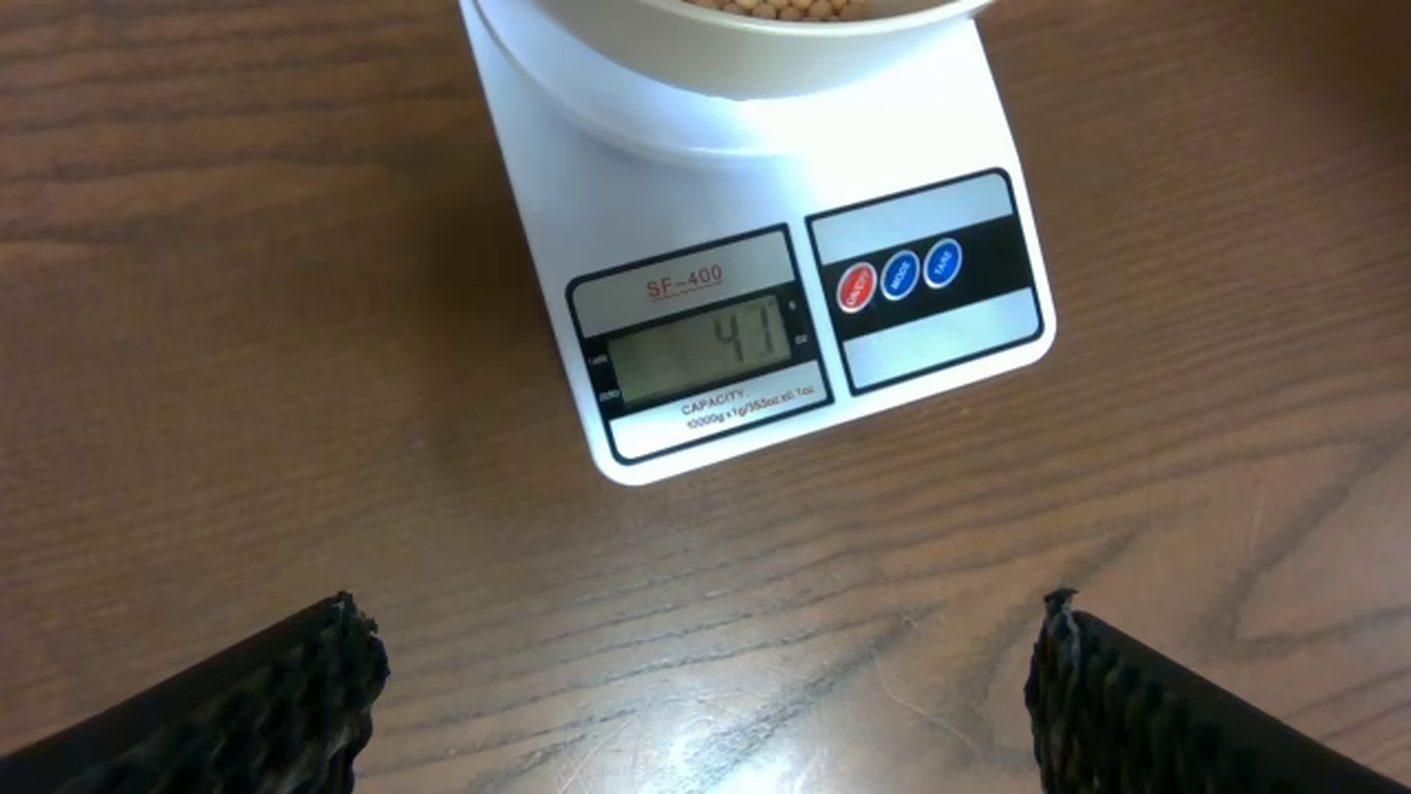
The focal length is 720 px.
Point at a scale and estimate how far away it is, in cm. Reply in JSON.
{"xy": [785, 241], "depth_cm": 21.0}
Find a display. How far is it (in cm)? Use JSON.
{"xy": [722, 342], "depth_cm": 20.8}
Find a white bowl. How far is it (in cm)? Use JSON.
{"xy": [733, 56], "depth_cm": 14.1}
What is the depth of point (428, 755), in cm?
20.6
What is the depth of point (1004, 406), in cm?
23.6
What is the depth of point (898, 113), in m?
0.215
